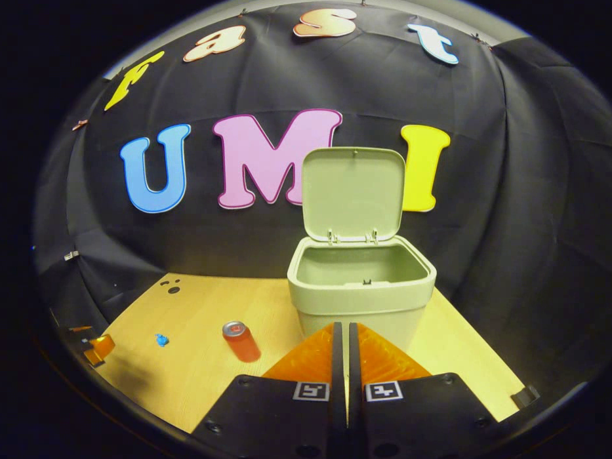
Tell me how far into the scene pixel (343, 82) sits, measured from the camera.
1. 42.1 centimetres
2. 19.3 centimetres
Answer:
1
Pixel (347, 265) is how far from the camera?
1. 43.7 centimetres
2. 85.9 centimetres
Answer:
1
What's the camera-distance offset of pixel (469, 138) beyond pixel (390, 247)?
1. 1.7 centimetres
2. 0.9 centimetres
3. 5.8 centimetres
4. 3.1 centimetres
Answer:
3
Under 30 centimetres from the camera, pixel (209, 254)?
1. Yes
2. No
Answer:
2
